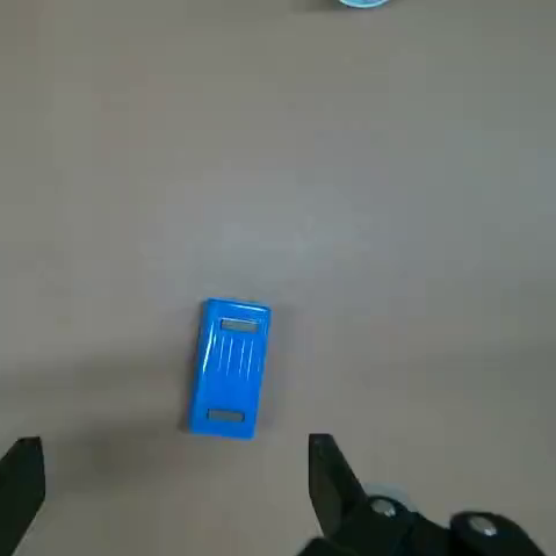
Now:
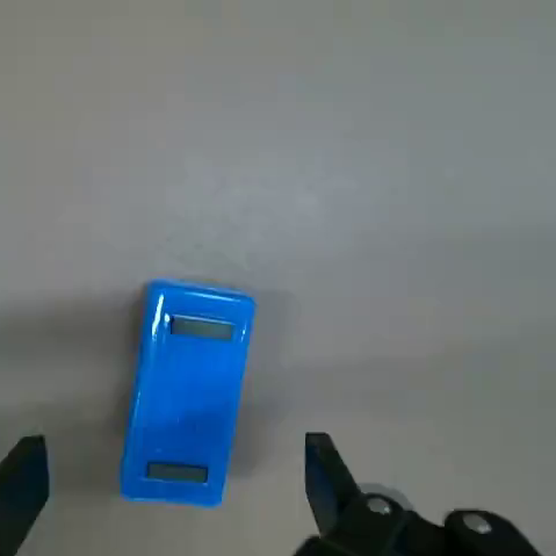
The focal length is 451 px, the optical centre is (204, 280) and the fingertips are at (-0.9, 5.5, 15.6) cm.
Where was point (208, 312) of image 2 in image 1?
[242, 316]
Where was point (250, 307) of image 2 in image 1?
[268, 313]
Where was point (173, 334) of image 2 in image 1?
[221, 330]
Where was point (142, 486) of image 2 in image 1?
[203, 425]
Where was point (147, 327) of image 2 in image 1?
[204, 328]
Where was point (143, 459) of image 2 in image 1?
[205, 407]
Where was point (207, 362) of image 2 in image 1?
[243, 347]
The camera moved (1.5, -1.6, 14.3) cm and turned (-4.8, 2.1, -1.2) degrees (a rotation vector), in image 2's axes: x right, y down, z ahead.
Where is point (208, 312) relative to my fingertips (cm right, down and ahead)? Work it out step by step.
Same point in image 1: (242, 316)
Lens distortion: small
Without the rotation = (242, 316) rotated by (4.8, -2.1, 1.2) degrees = (225, 279)
Shift in y = 279 - 312 = -33 px
Pixels from centre = 279 - 280 = -1 px
Depth = (focal length · move down - pixels from centre · move ahead) / shift = (451 · (-1.6) - (-1) · 14.3) / (-33) = (-721.6 - (-14.3)) / (-33) = -707.3 / (-33) = 21.4 cm
Right of the camera = (x - centre x) · depth / focal length = (208 - 204) · 21.4 / 451 = 0.2 cm
Down from the camera = (y - centre y) · depth / focal length = (312 - 280) · 21.4 / 451 = 1.5 cm
From the fingertips = (right, down, depth) - fingertips = (0.2, 1.5, 21.4) - (-0.9, 5.5, 15.6) = (1.1, -4.0, 5.8) cm
Between the fingers? no
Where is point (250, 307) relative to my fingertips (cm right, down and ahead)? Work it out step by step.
Same point in image 1: (268, 313)
Lens distortion: small
Without the rotation = (268, 313) rotated by (4.8, -2.1, 1.2) degrees = (251, 276)
Shift in y = 276 - 307 = -31 px
Pixels from centre = 276 - 280 = -4 px
Depth = (focal length · move down - pixels from centre · move ahead) / shift = (451 · (-1.6) - (-4) · 14.3) / (-31) = (-721.6 - (-57.2)) / (-31) = -664.4 / (-31) = 21.4 cm
Right of the camera = (x - centre x) · depth / focal length = (250 - 204) · 21.4 / 451 = 2.2 cm
Down from the camera = (y - centre y) · depth / focal length = (307 - 280) · 21.4 / 451 = 1.3 cm
From the fingertips = (right, down, depth) - fingertips = (2.2, 1.3, 21.4) - (-0.9, 5.5, 15.6) = (3.1, -4.2, 5.8) cm
Between the fingers? no
